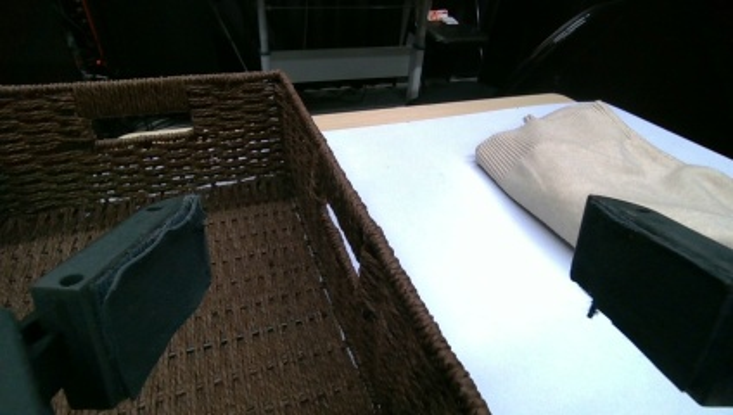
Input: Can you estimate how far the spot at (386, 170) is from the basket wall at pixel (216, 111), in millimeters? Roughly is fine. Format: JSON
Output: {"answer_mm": 197}
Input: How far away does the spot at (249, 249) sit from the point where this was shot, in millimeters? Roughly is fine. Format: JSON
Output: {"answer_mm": 323}
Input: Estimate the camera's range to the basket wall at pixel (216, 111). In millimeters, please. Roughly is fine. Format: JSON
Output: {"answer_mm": 345}
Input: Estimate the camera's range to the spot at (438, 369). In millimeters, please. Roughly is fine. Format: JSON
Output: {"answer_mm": 133}
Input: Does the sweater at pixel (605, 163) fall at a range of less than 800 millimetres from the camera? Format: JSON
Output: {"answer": true}
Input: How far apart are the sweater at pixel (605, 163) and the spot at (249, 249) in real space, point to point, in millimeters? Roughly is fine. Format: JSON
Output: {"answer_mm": 367}
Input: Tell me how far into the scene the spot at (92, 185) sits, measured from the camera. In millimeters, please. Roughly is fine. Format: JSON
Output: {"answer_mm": 341}
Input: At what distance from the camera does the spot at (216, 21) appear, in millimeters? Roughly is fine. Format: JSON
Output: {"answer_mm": 1653}
